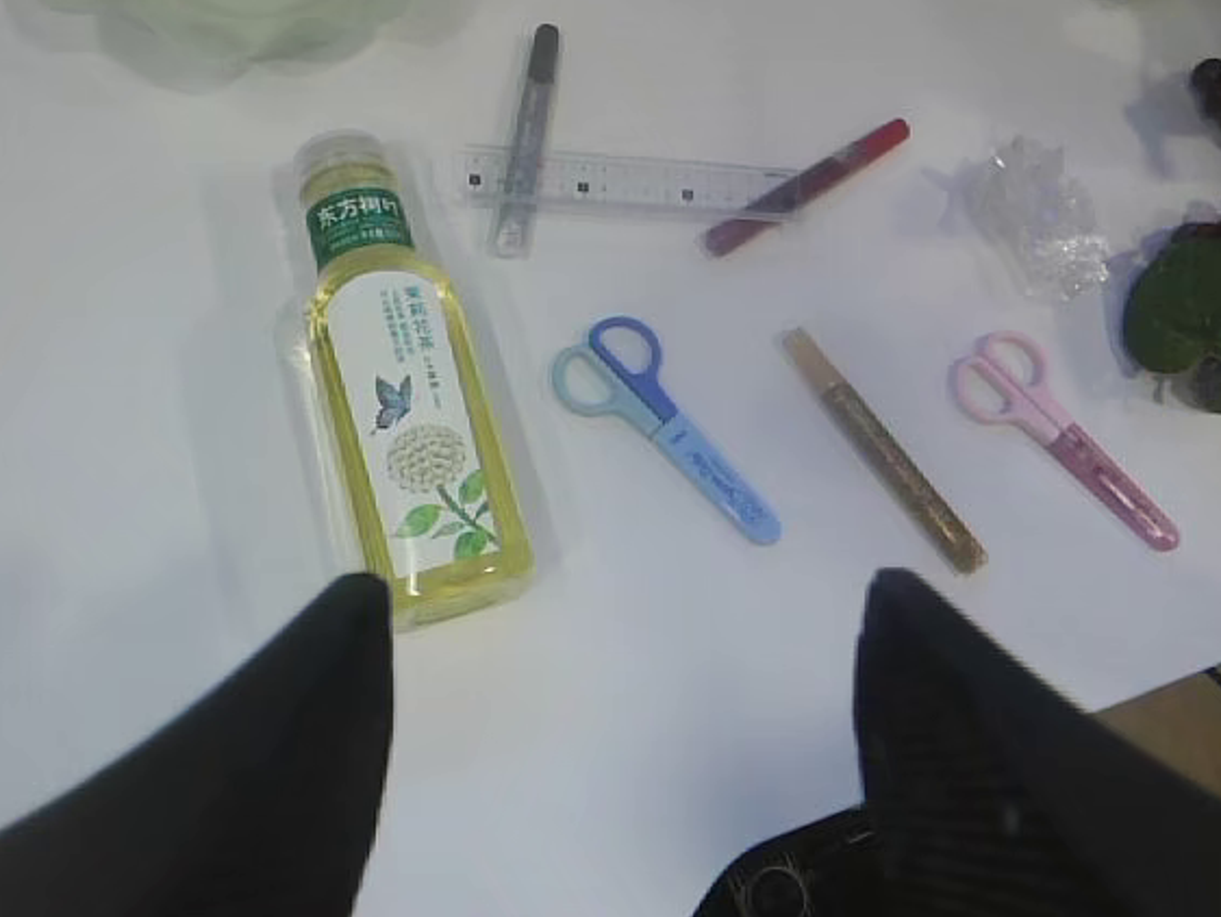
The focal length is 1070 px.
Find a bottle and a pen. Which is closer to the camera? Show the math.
Bottle: at (439, 524), depth: about 37.7 cm
Pen: at (889, 459), depth: about 46.8 cm
Comparison: 37.7 < 46.8
Closer: bottle
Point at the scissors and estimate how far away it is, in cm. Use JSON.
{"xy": [1028, 409], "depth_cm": 49.5}
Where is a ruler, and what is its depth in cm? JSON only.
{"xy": [594, 183], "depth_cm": 50.9}
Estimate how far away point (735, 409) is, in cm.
47.8
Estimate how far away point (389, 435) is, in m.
0.39
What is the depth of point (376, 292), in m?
0.41
